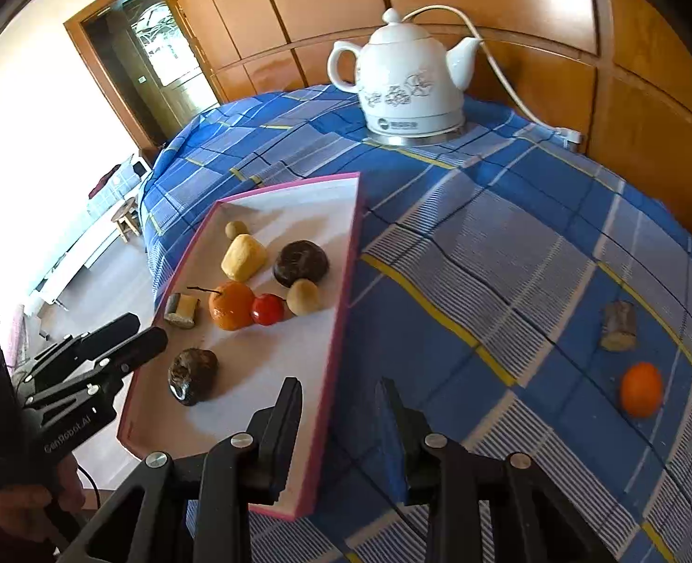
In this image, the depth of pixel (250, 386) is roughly 20.0 cm.
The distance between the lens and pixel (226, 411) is 19.1 cm.
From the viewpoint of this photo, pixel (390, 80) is 29.2 cm away.
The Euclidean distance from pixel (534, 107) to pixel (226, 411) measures 56.4 cm.
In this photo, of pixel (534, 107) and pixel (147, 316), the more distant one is pixel (147, 316).
